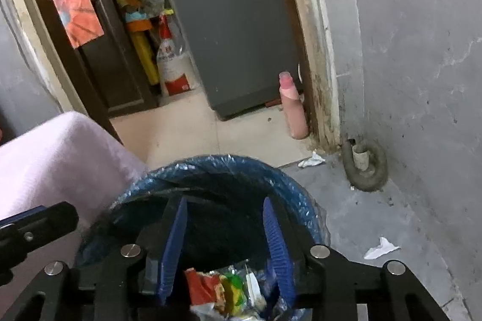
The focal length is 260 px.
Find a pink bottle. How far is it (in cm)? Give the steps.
Pixel: (293, 105)
Edge pixels: (284, 71), (301, 140)
Size in the image = √((301 − 284)² + (140 − 71)²) = 71 px
Real size ≈ 24.2 cm
Distance = focal length × real size / size in the image = 260 × 24.2 / 71 = 88.6 cm
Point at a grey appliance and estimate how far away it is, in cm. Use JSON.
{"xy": [232, 21], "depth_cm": 90.9}
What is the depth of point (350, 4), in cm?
53.5
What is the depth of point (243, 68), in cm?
101.2
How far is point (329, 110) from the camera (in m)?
0.713
